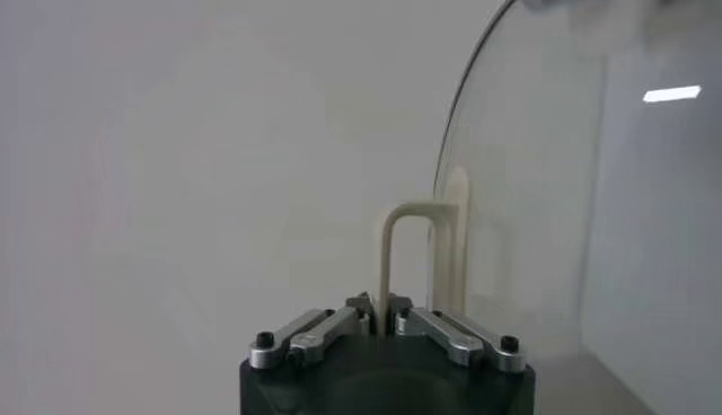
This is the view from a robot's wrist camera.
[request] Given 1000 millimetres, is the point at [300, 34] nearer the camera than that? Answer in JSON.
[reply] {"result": true}
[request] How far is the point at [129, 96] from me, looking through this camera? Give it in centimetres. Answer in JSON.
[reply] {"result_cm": 60.1}
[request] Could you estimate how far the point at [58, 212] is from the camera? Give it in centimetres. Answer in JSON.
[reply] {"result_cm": 64.6}
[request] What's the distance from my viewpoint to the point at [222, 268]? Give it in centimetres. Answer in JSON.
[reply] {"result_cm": 63.7}
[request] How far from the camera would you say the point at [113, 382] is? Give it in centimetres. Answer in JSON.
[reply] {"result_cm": 69.5}
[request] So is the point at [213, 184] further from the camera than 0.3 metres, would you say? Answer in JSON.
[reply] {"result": true}
